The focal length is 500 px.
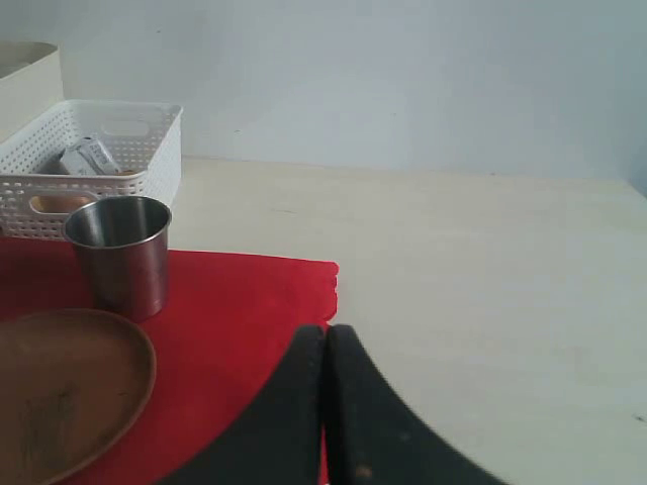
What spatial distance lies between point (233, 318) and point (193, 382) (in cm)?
6.8

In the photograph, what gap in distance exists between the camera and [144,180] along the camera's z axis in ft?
1.460

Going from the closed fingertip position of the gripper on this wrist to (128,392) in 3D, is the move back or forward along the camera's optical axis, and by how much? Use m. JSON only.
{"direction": "forward", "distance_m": 0.211}

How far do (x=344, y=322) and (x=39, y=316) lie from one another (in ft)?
0.770

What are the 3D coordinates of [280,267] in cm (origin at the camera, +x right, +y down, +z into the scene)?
(-3.7, 4.1, 45.3)

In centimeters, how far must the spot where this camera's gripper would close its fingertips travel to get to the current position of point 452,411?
26.4

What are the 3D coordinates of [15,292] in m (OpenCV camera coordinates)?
(-0.253, 0.058, 0.416)

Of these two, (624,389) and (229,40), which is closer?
(624,389)

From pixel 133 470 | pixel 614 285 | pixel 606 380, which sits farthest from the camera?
pixel 614 285

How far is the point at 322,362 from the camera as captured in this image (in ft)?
0.319

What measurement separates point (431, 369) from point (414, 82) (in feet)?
1.262

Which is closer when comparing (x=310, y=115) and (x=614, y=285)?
(x=614, y=285)

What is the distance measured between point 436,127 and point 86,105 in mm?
442

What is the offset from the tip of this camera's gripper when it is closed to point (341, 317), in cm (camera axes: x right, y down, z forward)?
(1.5, 4.8, 30.7)

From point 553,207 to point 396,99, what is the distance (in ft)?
0.780

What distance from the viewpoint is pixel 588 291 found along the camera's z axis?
0.475 metres

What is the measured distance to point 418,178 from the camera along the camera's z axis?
681 millimetres

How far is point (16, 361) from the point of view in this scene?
34.8cm

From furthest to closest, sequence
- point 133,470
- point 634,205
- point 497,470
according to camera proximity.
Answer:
1. point 634,205
2. point 497,470
3. point 133,470

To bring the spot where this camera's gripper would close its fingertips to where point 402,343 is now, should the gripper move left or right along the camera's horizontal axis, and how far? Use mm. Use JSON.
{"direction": "right", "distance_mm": 64}

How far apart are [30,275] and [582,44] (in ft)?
2.087

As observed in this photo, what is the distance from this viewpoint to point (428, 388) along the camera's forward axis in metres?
0.365

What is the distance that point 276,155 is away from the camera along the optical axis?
700 millimetres

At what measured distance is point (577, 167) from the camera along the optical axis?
683 mm

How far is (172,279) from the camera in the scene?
43.8 cm

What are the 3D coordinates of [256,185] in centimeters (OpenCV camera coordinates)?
(-8.4, -4.7, 63.7)

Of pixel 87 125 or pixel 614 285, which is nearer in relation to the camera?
pixel 614 285
